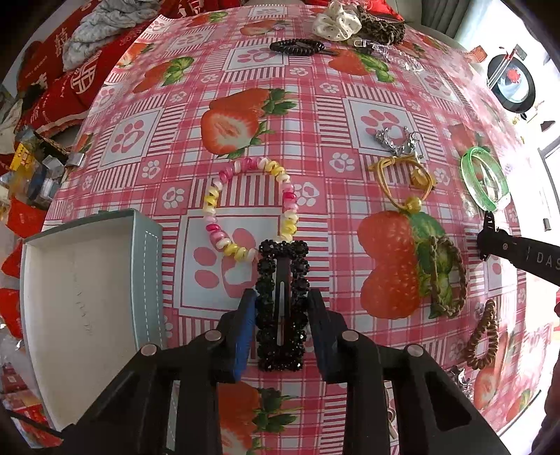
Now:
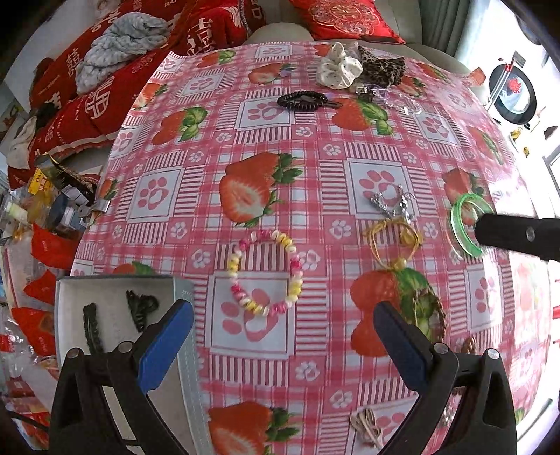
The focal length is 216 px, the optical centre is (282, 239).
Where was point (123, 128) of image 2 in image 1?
[105, 85]
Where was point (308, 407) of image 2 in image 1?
[308, 386]
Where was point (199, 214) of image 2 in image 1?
[175, 149]
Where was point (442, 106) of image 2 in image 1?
[443, 70]
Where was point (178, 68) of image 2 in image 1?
[166, 29]
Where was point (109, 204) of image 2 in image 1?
[82, 157]
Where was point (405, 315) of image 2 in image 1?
[422, 268]
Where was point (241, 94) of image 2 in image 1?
[231, 43]
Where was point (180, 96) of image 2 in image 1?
[166, 51]
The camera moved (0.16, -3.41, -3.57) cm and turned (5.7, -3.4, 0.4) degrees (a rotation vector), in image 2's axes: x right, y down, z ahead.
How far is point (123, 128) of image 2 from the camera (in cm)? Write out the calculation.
In image 1: (105, 85)
Lens distortion: too large to triangulate
Depth ~ 26.9 cm
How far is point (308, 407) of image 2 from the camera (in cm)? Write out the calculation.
In image 1: (308, 386)
Lens distortion: too large to triangulate
Depth ~ 13.9 cm
